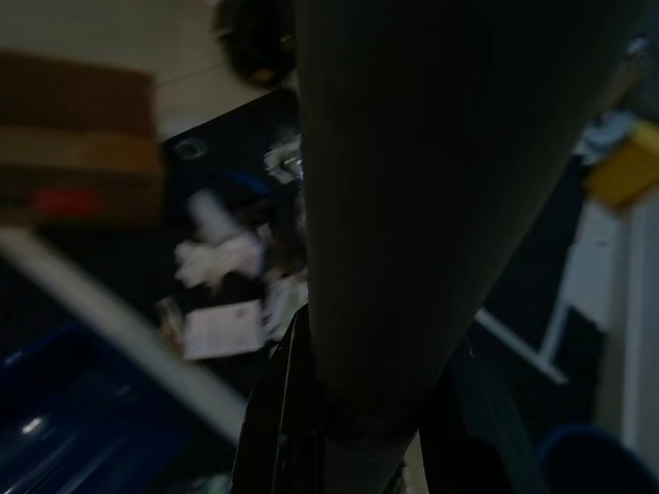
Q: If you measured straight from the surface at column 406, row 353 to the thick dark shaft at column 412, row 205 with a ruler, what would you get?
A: That's roughly 23 mm.
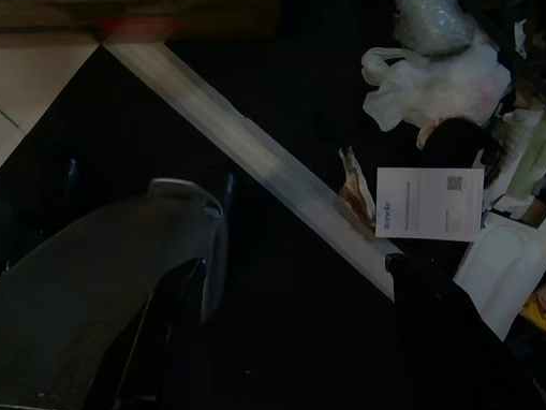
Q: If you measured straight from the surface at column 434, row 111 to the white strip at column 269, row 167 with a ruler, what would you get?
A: That's roughly 237 mm.
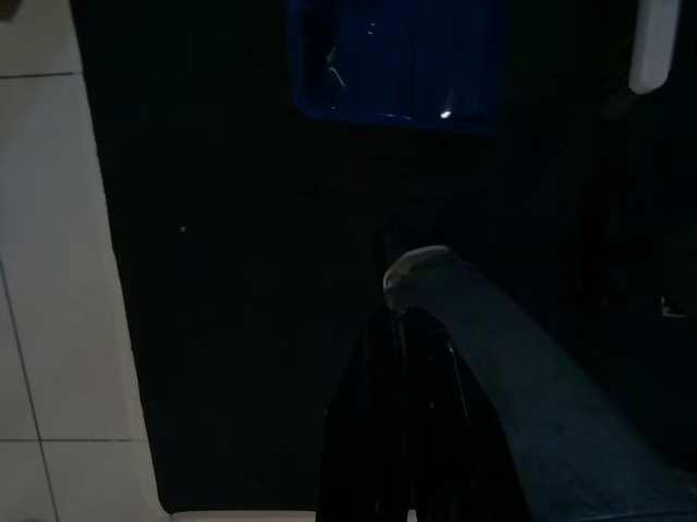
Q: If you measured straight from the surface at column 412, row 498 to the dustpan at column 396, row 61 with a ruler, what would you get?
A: That's roughly 597 mm.
